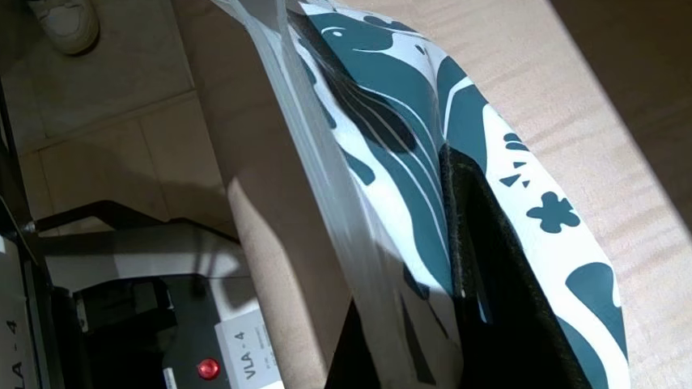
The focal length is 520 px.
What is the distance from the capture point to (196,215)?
1.073m

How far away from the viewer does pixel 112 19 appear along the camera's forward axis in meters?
1.258

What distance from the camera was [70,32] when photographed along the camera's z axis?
1.195 meters

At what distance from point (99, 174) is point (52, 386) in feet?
2.667

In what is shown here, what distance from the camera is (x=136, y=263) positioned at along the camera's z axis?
0.769 metres

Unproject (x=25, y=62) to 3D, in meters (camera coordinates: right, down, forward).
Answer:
(-0.729, -0.303, 1.229)

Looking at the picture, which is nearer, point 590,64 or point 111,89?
point 590,64

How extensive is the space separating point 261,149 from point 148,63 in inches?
41.76

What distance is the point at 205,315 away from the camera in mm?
743

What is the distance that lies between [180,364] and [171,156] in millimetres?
523

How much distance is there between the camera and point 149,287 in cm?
77.8

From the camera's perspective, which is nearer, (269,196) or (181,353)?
(269,196)

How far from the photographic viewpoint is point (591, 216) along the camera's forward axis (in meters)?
0.248

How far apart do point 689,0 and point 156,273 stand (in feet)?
2.321

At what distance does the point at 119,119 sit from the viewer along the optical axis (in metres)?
1.158

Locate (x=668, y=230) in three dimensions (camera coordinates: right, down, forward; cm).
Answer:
(16.1, 1.8, 24.5)

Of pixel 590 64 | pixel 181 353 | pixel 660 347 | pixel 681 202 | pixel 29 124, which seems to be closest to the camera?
pixel 660 347

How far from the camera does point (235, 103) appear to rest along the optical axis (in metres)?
0.276

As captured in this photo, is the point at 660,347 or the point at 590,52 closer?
the point at 660,347

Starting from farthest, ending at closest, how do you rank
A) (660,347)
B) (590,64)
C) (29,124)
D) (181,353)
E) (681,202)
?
(29,124) > (181,353) > (590,64) > (681,202) > (660,347)

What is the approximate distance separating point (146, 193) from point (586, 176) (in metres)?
0.989

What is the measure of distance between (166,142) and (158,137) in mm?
22

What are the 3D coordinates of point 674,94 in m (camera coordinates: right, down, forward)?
(0.184, -0.056, 0.273)
